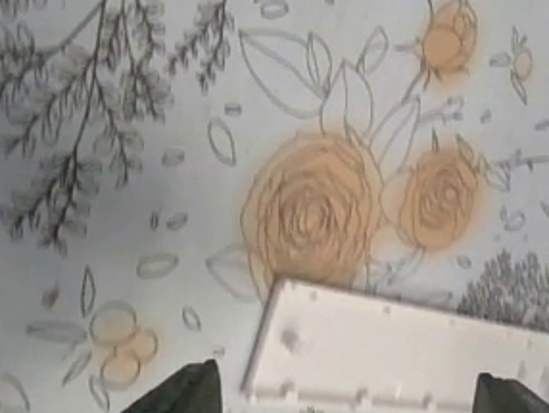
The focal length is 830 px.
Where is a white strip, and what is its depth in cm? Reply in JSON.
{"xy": [361, 352], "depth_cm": 20.9}
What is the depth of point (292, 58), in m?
0.171
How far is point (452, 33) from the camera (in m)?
0.200
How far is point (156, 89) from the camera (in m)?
0.153
